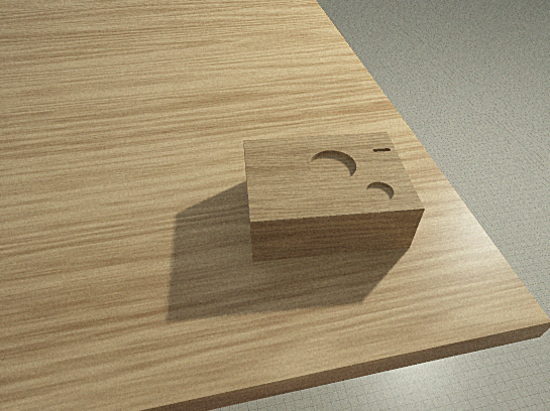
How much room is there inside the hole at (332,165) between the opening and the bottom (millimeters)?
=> 6mm
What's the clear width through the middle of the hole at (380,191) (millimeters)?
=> 28mm
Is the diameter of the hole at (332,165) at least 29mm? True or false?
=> true
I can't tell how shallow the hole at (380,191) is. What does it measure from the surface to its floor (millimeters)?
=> 4mm
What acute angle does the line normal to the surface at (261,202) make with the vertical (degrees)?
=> 0 degrees
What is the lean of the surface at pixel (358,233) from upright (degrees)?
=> 0 degrees
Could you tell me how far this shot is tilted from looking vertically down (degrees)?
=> 44 degrees
